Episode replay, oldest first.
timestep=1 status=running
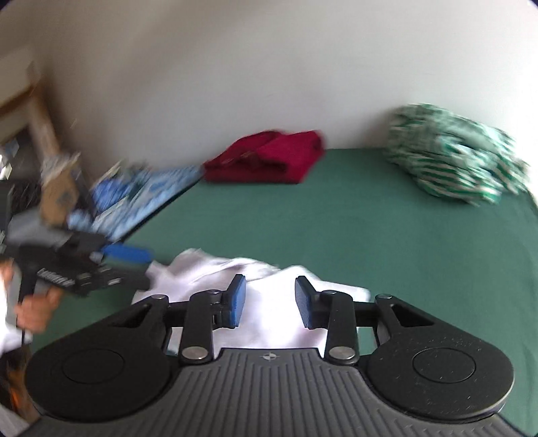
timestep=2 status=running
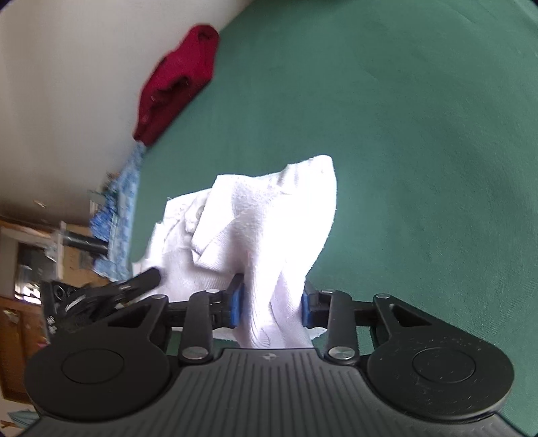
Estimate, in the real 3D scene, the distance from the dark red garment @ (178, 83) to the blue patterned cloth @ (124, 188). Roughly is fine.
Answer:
21 in
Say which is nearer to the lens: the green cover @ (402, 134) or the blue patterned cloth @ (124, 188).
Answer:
The green cover
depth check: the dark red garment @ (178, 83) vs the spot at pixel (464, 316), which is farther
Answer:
The dark red garment @ (178, 83)
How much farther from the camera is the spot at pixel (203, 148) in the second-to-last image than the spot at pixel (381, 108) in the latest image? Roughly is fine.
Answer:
27 in
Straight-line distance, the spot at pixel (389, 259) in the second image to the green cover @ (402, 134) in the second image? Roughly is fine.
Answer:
3 in
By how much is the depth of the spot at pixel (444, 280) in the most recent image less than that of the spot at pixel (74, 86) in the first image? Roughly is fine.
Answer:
36 in
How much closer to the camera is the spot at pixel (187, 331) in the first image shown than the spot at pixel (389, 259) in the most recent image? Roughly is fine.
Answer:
3 in
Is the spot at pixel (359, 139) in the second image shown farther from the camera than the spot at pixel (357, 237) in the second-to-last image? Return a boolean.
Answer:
False
